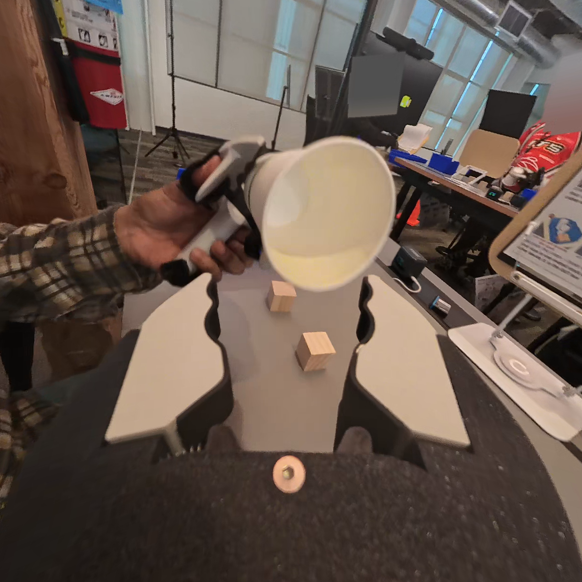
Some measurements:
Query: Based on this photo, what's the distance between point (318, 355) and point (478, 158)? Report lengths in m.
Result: Around 2.213m, point to point.
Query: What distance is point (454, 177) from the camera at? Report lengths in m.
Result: Depth: 1.937m.
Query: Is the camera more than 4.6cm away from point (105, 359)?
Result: yes
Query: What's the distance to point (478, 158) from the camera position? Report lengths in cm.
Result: Approximately 184.5cm.
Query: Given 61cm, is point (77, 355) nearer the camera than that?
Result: no
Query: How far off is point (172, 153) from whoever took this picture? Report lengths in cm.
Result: Its depth is about 345.0cm.
